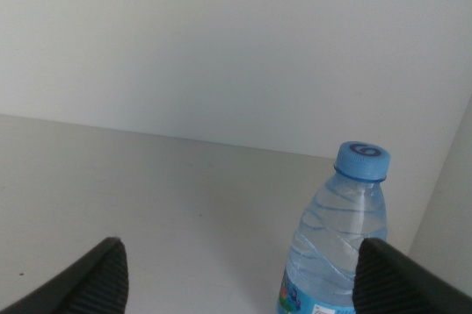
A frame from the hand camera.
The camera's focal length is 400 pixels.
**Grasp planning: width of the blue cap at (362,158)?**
Something like 0.029 m.

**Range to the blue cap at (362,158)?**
0.234 m or so.

